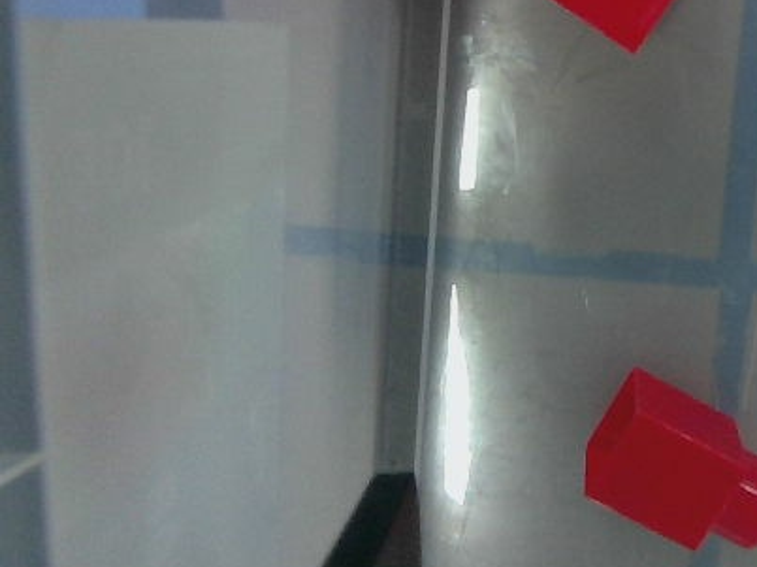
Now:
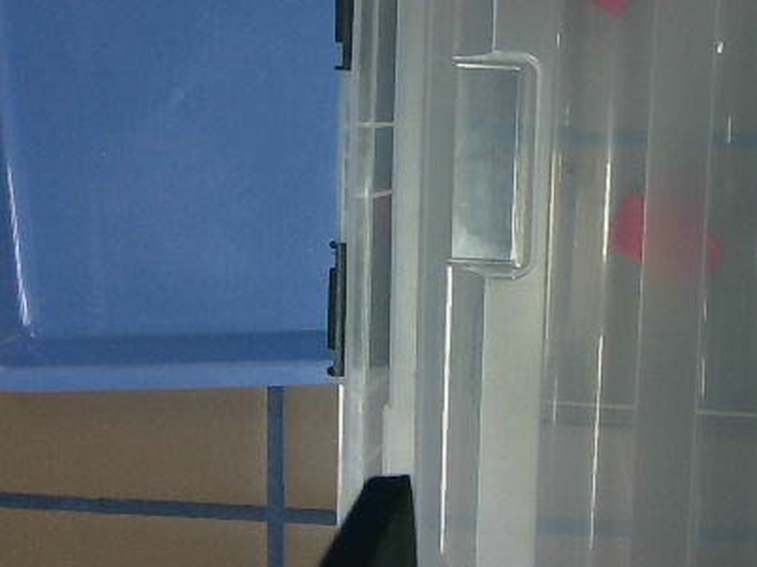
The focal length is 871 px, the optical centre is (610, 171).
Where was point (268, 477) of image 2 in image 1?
out of view
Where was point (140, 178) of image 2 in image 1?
out of view
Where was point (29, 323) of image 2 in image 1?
out of view
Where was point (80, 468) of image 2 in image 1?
out of view
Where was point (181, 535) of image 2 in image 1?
out of view
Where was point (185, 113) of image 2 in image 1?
out of view
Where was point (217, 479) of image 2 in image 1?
out of view
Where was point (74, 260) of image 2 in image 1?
out of view
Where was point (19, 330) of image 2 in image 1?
out of view
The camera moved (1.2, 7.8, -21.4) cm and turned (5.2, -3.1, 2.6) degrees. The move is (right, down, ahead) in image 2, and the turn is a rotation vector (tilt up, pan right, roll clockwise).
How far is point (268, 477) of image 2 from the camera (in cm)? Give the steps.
Same point in image 1: out of view, so can't triangulate
Estimated depth ≈ 52.8 cm
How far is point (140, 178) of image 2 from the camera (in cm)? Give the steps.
Same point in image 1: out of view, so can't triangulate
Estimated depth ≈ 51.3 cm
